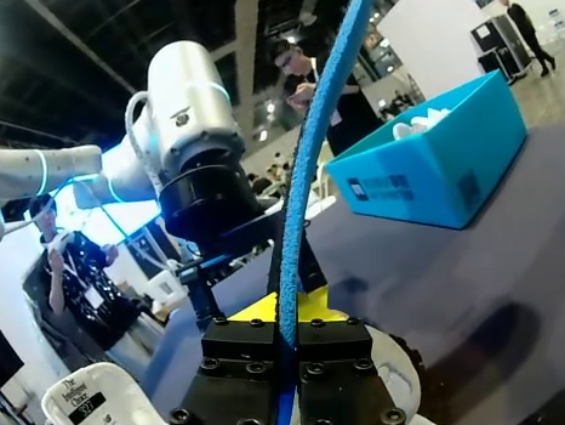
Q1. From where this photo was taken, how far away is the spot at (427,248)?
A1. 0.31 metres

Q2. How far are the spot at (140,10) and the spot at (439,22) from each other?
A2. 6.05 metres

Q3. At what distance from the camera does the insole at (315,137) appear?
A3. 0.08 metres

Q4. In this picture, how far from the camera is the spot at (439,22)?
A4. 3.44 metres

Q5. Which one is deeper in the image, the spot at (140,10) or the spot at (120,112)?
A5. The spot at (120,112)

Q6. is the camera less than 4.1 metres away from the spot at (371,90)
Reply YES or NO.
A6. NO

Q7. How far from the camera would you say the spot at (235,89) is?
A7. 6.63 metres

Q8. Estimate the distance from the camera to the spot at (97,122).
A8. 4.67 metres

